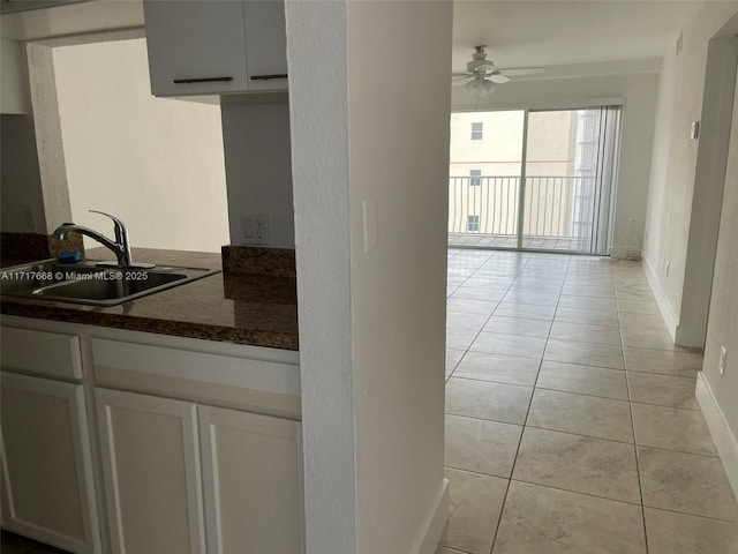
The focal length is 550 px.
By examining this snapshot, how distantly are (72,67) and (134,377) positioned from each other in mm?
2173

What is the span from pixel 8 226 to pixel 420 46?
2190 millimetres

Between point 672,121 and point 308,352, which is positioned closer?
point 308,352

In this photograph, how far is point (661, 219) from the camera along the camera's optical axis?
524cm

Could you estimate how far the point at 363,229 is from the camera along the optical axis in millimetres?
1116

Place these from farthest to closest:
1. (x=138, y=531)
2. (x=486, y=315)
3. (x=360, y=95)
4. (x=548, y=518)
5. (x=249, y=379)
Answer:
(x=486, y=315), (x=548, y=518), (x=138, y=531), (x=249, y=379), (x=360, y=95)

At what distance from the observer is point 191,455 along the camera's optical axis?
4.87 ft

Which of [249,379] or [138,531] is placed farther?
[138,531]

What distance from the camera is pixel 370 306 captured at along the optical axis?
1183 millimetres

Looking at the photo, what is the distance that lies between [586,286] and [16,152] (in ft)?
15.9

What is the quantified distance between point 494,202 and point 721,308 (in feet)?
19.5

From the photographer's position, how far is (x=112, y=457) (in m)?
1.60

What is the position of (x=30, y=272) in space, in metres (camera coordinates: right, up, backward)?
(-1.38, 0.02, -2.24)

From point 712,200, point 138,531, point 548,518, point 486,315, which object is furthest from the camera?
point 486,315

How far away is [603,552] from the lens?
1843mm

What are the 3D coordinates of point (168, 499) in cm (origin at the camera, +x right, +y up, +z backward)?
(-57, -63, -156)

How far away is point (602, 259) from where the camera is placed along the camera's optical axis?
7027 mm

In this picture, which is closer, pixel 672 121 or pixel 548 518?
pixel 548 518

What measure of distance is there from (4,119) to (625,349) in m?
3.77

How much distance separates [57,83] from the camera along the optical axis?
9.19 feet

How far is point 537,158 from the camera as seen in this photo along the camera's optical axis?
24.6 feet

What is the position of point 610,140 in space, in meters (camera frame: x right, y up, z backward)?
(3.02, 1.71, -6.88)

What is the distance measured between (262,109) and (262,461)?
1237mm
